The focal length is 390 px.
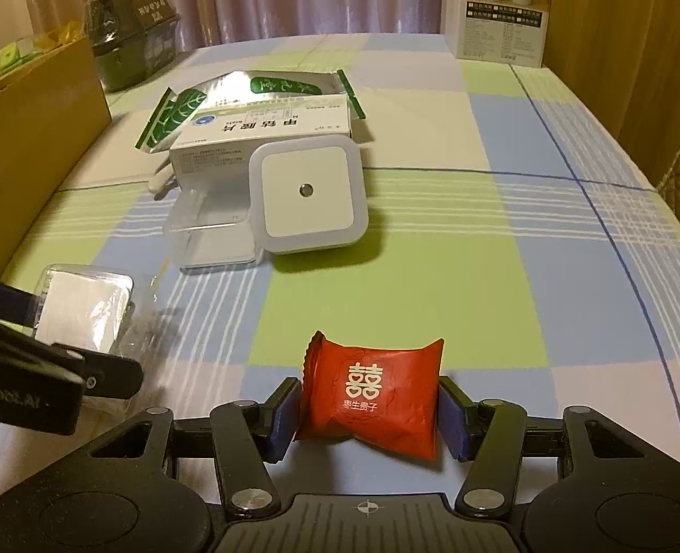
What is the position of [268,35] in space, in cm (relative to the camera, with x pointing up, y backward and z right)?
(95.5, -133.9, -29.8)

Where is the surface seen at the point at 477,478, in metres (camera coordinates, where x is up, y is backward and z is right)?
(-0.035, -0.060, 0.024)

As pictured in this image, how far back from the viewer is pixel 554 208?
0.833 ft

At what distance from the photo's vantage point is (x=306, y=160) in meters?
0.216

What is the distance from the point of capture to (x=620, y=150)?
31.4 centimetres

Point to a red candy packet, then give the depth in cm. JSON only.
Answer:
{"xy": [371, 394], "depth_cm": 12.9}

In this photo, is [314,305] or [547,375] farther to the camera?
[314,305]

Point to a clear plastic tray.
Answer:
[215, 237]

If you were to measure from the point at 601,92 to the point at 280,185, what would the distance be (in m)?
0.761

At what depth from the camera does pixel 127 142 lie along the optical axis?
0.387 meters

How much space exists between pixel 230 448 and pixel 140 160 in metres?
0.364

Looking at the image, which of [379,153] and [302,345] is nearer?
[302,345]

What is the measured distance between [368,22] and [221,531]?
5.301ft

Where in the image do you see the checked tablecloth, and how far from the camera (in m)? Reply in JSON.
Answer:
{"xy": [474, 199], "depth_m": 0.265}

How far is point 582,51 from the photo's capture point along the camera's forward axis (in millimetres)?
559

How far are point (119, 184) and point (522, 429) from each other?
1.231 ft

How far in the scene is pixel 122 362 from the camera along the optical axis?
0.144 m

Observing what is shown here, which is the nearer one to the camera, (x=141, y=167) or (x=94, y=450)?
(x=94, y=450)

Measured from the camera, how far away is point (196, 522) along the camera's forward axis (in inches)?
1.93

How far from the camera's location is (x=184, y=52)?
642 millimetres
